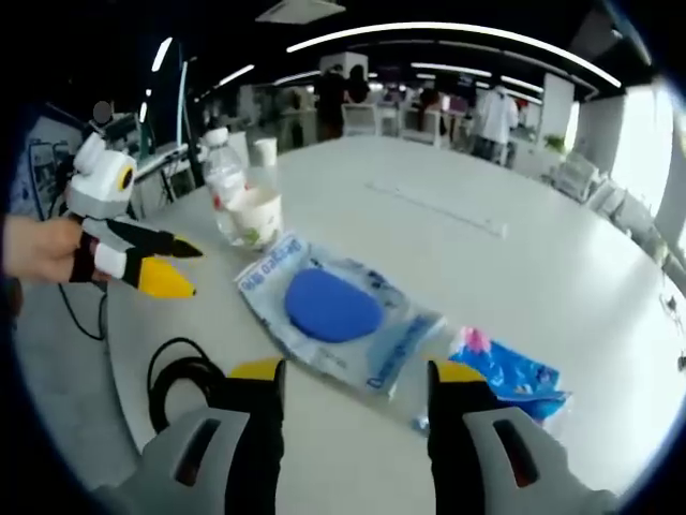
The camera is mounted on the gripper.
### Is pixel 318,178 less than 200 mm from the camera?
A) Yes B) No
B

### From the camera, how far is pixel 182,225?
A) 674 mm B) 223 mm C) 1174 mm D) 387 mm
D

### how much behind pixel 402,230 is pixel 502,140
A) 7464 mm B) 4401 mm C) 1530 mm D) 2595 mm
C

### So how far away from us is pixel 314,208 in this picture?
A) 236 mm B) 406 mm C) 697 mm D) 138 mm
B

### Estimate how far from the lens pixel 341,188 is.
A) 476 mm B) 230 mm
A

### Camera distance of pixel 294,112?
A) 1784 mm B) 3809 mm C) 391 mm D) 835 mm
B

